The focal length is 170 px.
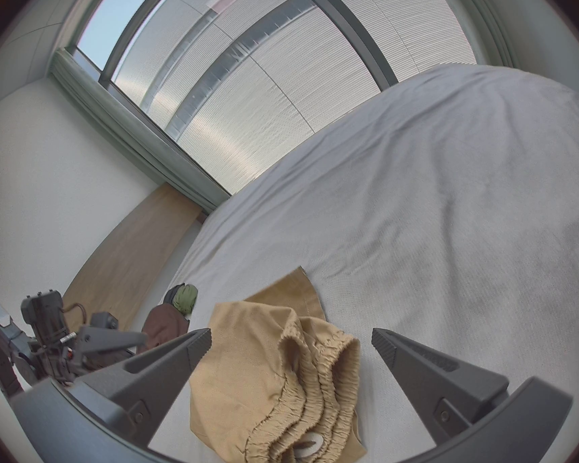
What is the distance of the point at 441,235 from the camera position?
0.155m

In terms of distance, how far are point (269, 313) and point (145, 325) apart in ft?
1.891

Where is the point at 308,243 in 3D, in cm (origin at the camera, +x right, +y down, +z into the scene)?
(3.4, 2.1, 30.9)

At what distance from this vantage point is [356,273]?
0.669 ft

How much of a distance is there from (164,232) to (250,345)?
117.3cm

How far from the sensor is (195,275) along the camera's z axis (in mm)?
643

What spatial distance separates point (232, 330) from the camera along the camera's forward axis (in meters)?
0.227

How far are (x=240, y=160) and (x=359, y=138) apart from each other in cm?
97.9

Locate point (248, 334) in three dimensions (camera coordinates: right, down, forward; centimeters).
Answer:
(-5.6, 13.8, 21.0)

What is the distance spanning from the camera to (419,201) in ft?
0.666

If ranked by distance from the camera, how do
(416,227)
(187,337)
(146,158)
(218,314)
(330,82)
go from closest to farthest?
(187,337) < (416,227) < (218,314) < (330,82) < (146,158)

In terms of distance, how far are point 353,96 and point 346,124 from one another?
49.1 cm

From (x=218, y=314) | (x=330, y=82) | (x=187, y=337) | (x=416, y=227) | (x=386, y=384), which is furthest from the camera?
(x=330, y=82)

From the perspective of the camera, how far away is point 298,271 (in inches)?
9.44

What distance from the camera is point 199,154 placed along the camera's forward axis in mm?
1201

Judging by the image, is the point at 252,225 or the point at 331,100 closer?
the point at 252,225

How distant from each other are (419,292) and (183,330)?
1.831 feet

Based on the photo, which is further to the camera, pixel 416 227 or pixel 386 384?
pixel 416 227

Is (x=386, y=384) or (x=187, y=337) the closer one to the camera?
(x=187, y=337)

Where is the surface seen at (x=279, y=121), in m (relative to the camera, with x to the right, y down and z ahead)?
(-0.066, -0.726, 1.050)

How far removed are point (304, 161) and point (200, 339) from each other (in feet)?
2.259

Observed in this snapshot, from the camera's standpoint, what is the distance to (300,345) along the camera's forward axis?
0.129 m

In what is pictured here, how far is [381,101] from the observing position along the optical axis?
612 millimetres
